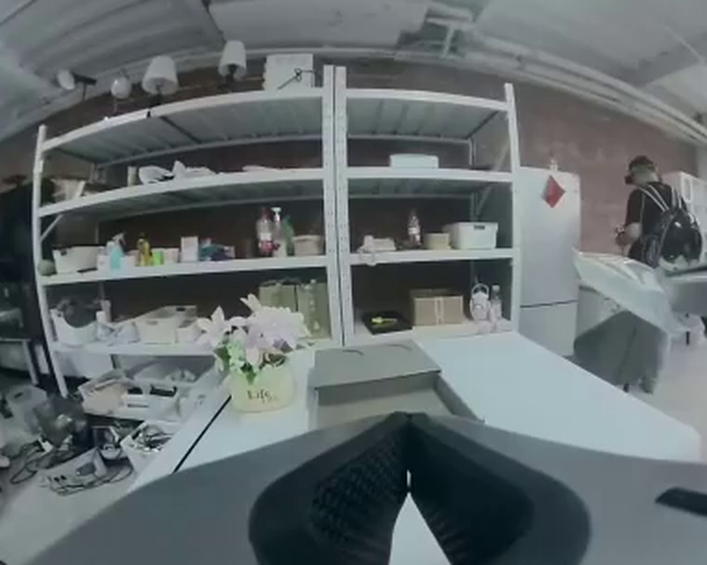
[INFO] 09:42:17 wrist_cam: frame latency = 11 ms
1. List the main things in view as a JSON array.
["metal shelves", "flowers in a pot", "grey box", "white table", "fridge", "person with a backpack", "bottles", "storage bins", "cables", "gripper"]
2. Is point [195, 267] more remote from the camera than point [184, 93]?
No.
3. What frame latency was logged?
The logged frame latency was 11 ms.
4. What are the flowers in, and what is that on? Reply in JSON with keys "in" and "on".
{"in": "cream pot", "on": "white table"}
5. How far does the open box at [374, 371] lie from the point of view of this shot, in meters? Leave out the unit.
0.52
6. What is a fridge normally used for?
It is used to keep food and drinks cold.
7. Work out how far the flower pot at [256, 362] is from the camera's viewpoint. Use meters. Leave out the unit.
0.42
